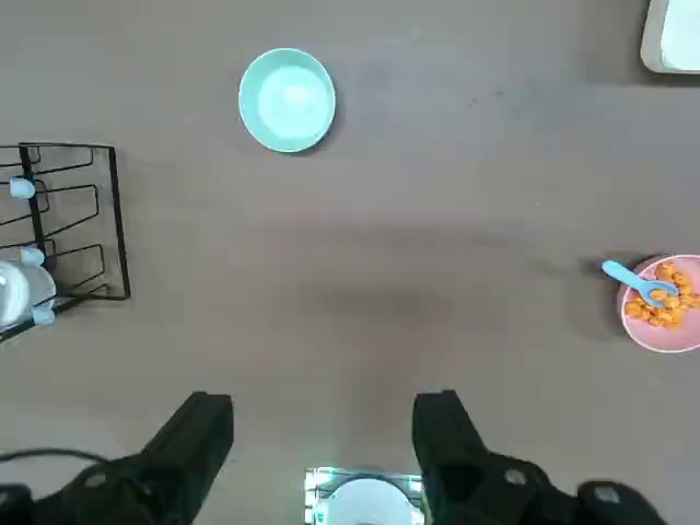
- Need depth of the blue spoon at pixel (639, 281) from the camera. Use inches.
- 20.9 in
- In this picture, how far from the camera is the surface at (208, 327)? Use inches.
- 25.9 in
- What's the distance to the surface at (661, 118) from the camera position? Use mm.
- 529 mm
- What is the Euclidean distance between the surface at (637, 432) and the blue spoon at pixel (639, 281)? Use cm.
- 28.6 cm
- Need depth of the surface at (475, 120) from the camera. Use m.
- 0.545 m
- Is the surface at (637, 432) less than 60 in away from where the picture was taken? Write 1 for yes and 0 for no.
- 1
